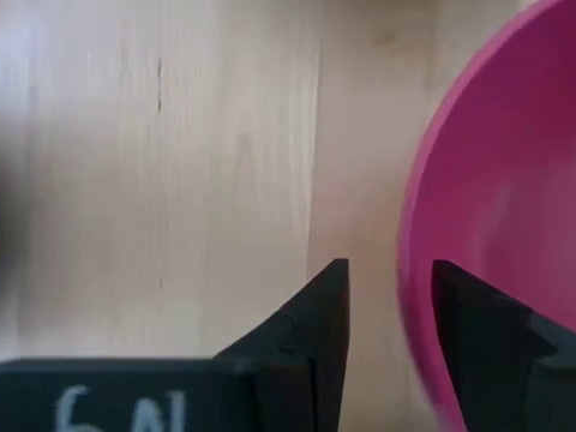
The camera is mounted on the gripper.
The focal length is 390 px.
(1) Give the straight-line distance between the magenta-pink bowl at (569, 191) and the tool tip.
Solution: 8.5 cm
